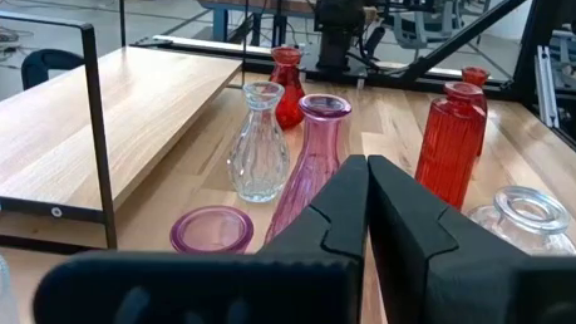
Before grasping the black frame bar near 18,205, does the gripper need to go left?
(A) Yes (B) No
A
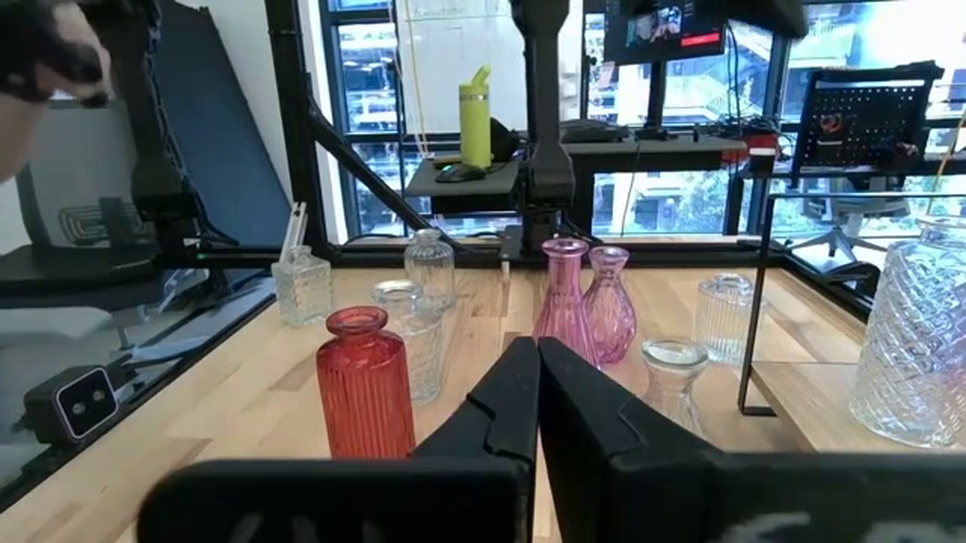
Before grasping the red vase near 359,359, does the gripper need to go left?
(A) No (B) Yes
B
